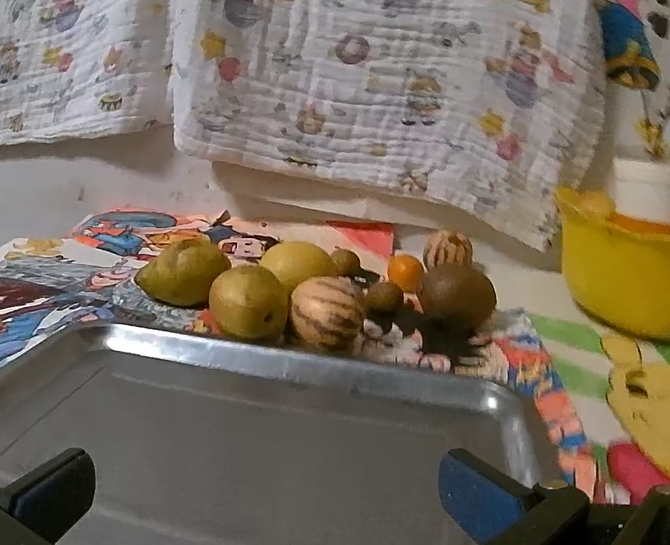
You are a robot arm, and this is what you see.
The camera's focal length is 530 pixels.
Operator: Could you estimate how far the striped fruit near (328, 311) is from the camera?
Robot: 33.7 cm.
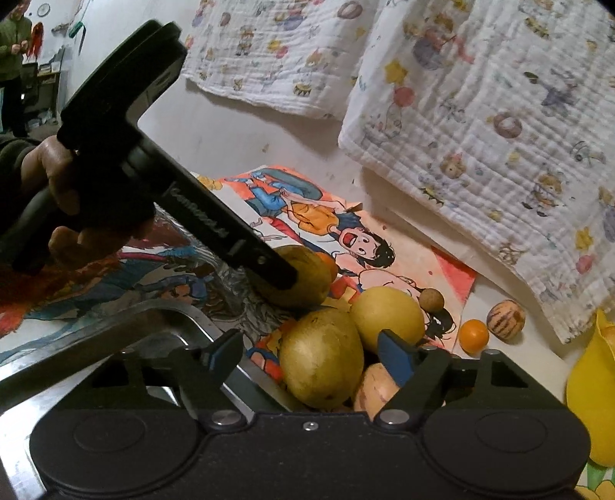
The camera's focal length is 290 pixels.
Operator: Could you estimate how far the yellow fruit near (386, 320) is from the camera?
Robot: 20.4 cm.
